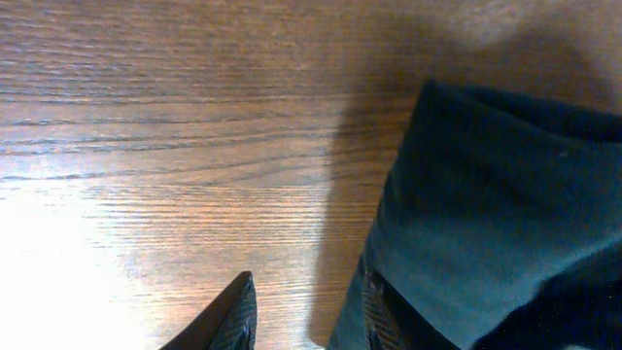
<question>Can you tell how far the point at 499,161 is from the camera? I need it in mm.</question>
<answer>103mm</answer>
<question>Give the depth of the point at 220,225 relative to the camera. I need it in mm.</question>
<answer>138mm</answer>
<question>Looking at this photo, what's the depth of the point at 60,307? I need it in mm.</question>
<answer>141mm</answer>
<question>Give the depth of the point at 240,296 relative to the camera. I need it in mm.</question>
<answer>76mm</answer>
<question>Which lies at a shorter distance from the camera: the point at 539,259 or the point at 255,234?</question>
<answer>the point at 539,259</answer>
<question>Depth to the point at 243,144, please. I need it in mm.</question>
<answer>126mm</answer>
<question>How far is it from the point at 240,296 over to the point at 220,225? I need it in mm.</question>
<answer>67mm</answer>
